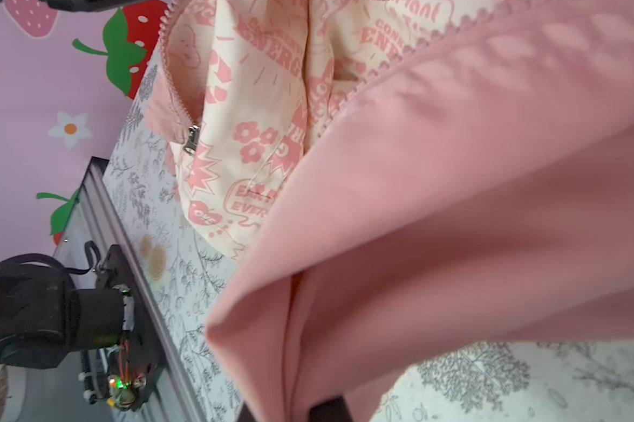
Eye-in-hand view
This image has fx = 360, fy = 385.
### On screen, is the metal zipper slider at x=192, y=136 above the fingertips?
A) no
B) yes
B)

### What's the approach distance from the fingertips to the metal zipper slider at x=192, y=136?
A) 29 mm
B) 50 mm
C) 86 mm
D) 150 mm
D)

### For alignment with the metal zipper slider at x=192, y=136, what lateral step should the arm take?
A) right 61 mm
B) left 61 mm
B)

